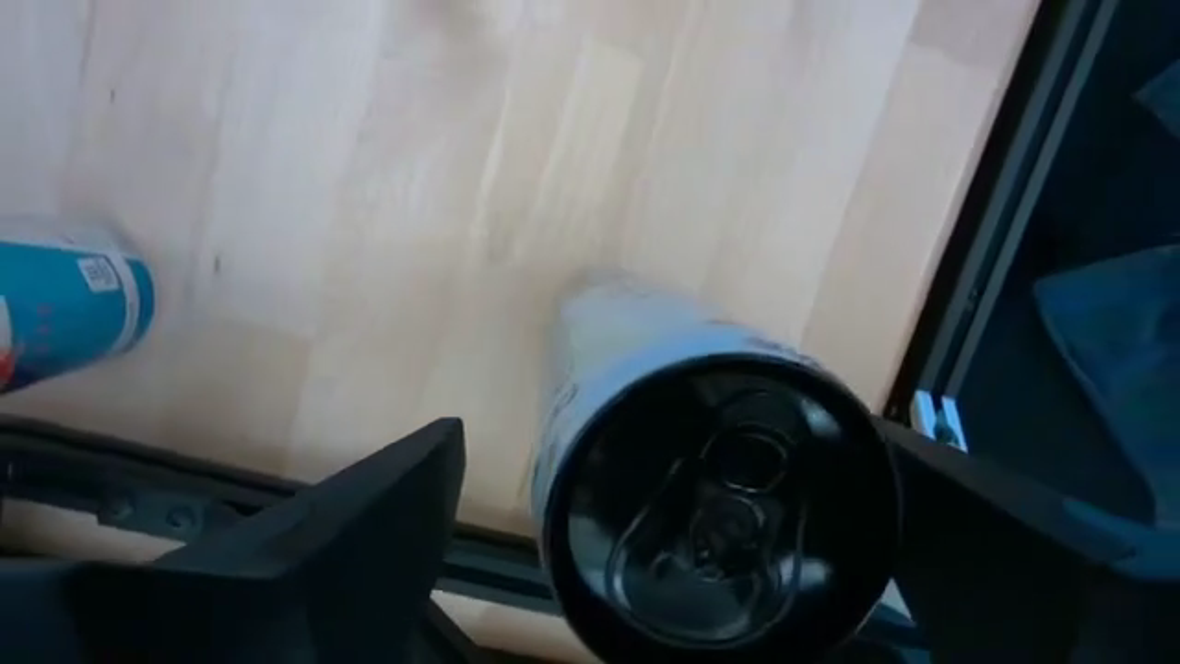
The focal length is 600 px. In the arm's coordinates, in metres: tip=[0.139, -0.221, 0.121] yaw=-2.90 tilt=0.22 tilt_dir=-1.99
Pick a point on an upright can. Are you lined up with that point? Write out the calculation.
Upright can: at (710, 471)
Spot straight below the gripper: (650, 442)
Offset right in the image ≈ 0.004 m
Offset up in the image ≈ 0.002 m
Image right, in the arm's axes = (cos(yaw), sin(yaw)) = (cos(-2.90), sin(-2.90)) = (-0.971, -0.239)
Image up, in the arm's axes = (-sin(yaw), cos(yaw)) = (0.239, -0.971)
Move = offset right × image right + offset up × image up = 0.004 × (-0.971, -0.239) + 0.002 × (0.239, -0.971) = (-0.003, -0.003) m
Target = tip + move = (0.139, -0.221) + (-0.003, -0.003) = (0.136, -0.224) m
Length of the move = √((-0.003)² + (-0.003)²) = 0.004 m
Lined up (within 0.02 m)? 0.004 < 0.02, so yes
